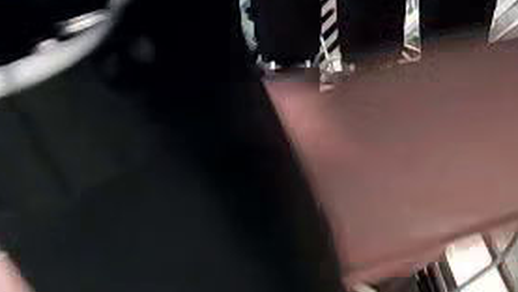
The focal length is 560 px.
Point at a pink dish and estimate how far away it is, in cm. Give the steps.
Position in the image: (472, 141)
Opposite edges: (458, 45), (499, 228)
Size in the image = sqrt((499 - 458)^2 + (228 - 45)^2) = 188 px
Physical size ≈ 2.8 cm
Distance from the camera = focal length * physical size / size in the image = 560 * 2.8 / 188 = 8.3 cm
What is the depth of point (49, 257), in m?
0.055
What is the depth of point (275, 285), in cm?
6.0
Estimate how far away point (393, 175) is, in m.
0.079
